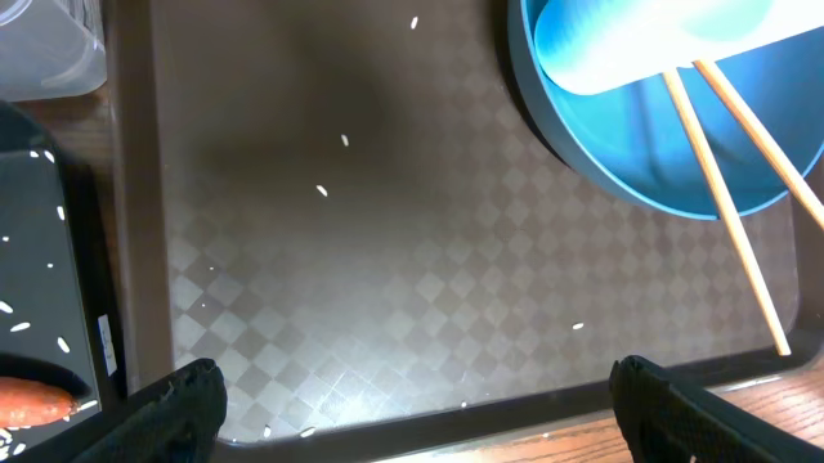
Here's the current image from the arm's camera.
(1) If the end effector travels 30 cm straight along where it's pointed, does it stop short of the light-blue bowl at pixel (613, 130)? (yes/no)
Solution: No.
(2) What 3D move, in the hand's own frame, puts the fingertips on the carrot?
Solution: Left by 14.4 cm, down by 5.6 cm, forward by 4.2 cm.
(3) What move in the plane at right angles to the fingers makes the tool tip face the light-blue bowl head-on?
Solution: Right by 11.7 cm, up by 1.8 cm.
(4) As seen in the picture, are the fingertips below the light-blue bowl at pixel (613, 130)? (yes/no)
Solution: Yes.
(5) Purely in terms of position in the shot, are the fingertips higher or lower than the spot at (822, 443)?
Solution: Higher.
